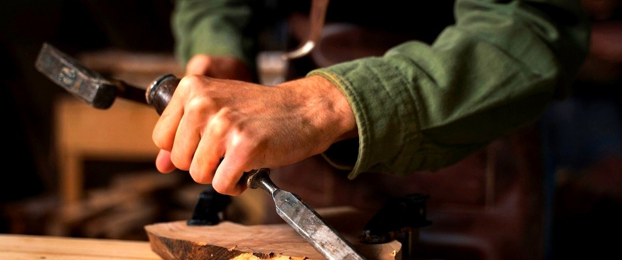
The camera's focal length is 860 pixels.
[request] the hammer head at (76,78), width
Answer in centimetres. Roughly is fine. Leave out the unit.
[reply] 3
[request] How much jaw opening does the chisel handle at (162,100) require in centimetres? Roughly is fine. Leave out the unit.
[reply] 3
[request] I'm wondering how far the hammer head at (76,78) is from the chisel handle at (162,100). Answer in centimetres. Roughly is fine. Leave out the unit.
[reply] 11
